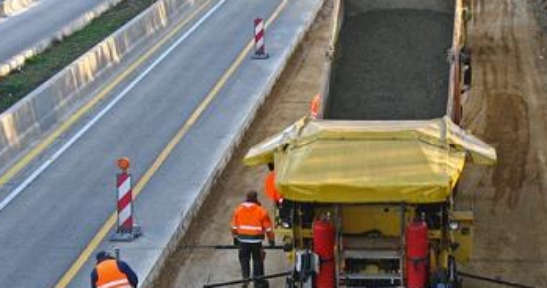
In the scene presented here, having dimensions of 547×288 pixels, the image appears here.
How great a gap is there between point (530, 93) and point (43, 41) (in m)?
14.1

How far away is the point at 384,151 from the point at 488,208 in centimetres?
503

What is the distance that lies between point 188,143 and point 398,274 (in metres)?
9.38

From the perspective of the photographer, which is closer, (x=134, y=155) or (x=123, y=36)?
(x=134, y=155)

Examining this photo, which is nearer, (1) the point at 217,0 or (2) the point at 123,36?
(2) the point at 123,36

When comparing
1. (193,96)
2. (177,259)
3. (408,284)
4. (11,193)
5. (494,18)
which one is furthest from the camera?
(494,18)

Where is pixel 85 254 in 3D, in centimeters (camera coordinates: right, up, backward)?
(-266, -156, -1606)

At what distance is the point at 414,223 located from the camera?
1224 centimetres

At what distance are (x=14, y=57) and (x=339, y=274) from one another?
728 inches

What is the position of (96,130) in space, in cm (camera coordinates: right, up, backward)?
(-351, 27, -2244)

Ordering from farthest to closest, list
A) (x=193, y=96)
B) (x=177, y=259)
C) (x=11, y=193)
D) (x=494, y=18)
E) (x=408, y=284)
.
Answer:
(x=494, y=18), (x=193, y=96), (x=11, y=193), (x=177, y=259), (x=408, y=284)

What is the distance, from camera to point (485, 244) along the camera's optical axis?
15801 millimetres

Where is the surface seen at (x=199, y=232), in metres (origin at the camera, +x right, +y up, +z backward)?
(-1.11, -1.34, -17.03)

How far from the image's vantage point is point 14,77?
2746 cm

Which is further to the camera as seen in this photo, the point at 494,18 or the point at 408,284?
the point at 494,18

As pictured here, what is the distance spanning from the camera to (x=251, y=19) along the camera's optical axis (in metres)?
33.3

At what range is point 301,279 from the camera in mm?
12350

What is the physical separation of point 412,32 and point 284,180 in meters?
7.13

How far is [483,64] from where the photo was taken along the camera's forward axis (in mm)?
26327

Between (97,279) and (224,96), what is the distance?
12.8 meters

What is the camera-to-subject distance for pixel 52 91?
2343 centimetres

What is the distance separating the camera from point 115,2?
37791 mm

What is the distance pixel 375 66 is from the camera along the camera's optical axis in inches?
683
